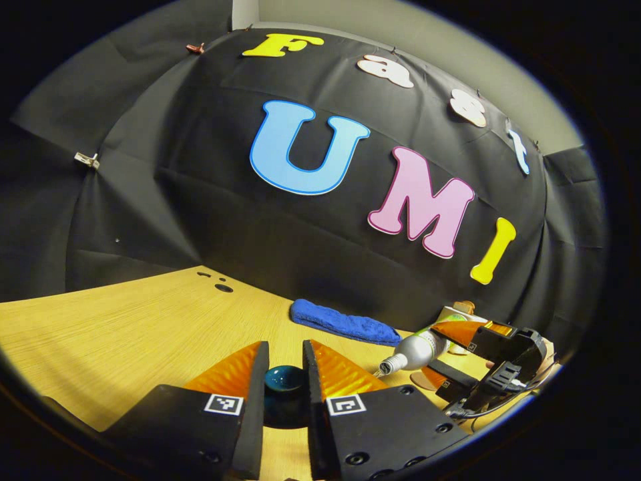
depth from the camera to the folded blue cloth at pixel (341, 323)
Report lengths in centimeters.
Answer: 61.2 centimeters
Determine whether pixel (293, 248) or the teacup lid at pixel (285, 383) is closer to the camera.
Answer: the teacup lid at pixel (285, 383)
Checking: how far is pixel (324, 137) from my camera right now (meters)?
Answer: 0.657 meters
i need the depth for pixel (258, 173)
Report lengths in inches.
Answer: 25.3 inches
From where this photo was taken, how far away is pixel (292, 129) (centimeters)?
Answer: 63.6 centimeters
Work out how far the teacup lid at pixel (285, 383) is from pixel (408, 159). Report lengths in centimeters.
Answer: 81.0 centimeters
